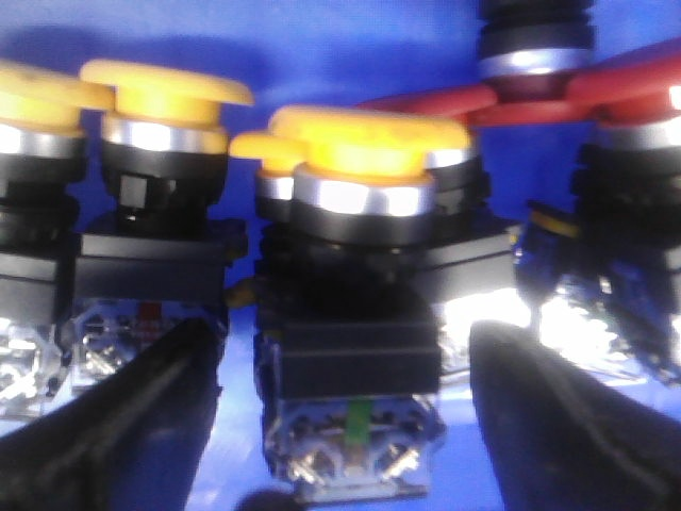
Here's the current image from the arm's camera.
- What's the distance to the spot at pixel (196,116) from the camera position? Measure in centimetres.
- It's 10.9 centimetres away.
- What's the distance to the spot at pixel (305,62) from the camera position? Measure in centimetres.
- It's 14.4 centimetres away.
- What's the distance to the spot at pixel (310,205) from the camera position? Measure in centimetres.
- It's 9.3 centimetres away.
- What's the distance to the spot at pixel (416,193) from the camera position? Measure in centimetres.
- It's 8.9 centimetres away.
- What's the distance to the spot at pixel (2,238) from the camera position? Measure in centimetres.
- It's 10.4 centimetres away.
- What's the distance to the spot at pixel (591,408) from the camera position? Measure in centimetres.
- It's 7.5 centimetres away.
